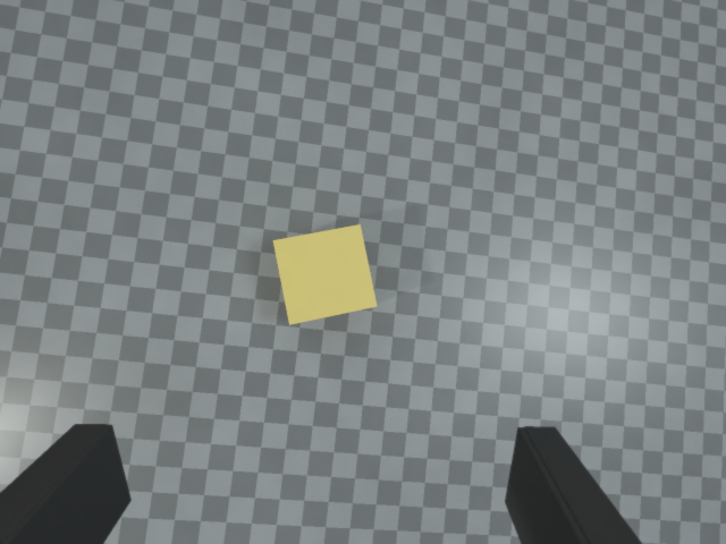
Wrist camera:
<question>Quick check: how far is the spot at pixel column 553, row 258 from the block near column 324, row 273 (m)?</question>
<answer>0.152 meters.</answer>
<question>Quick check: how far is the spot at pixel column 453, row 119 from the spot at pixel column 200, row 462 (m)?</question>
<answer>0.262 meters.</answer>
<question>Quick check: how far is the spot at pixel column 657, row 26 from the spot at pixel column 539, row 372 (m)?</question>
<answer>0.259 meters.</answer>
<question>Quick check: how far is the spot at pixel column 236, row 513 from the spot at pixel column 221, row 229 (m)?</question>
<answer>0.166 meters.</answer>
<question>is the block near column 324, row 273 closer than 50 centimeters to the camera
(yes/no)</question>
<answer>Yes.</answer>
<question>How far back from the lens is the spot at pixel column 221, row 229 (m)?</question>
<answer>0.229 meters.</answer>
